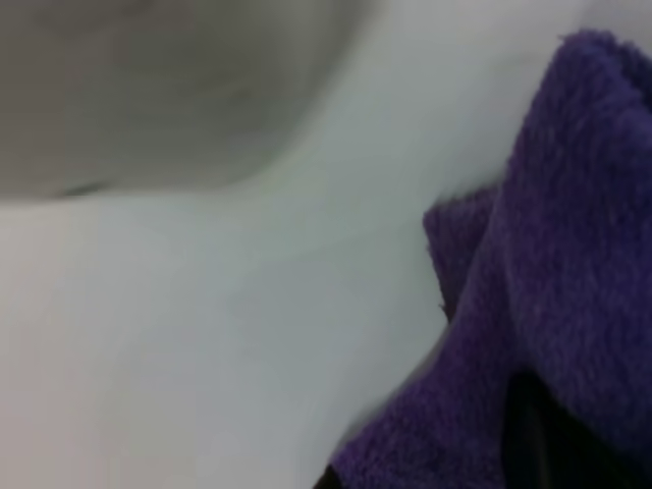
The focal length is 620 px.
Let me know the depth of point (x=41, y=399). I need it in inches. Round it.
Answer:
7 in
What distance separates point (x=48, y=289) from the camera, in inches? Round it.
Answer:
7 in
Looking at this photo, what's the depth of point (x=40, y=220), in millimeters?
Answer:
173 mm
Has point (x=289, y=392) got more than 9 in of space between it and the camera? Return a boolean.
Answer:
False
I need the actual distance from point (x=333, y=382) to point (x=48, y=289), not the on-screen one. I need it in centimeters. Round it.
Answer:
9 cm
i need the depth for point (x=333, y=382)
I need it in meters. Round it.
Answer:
0.15 m
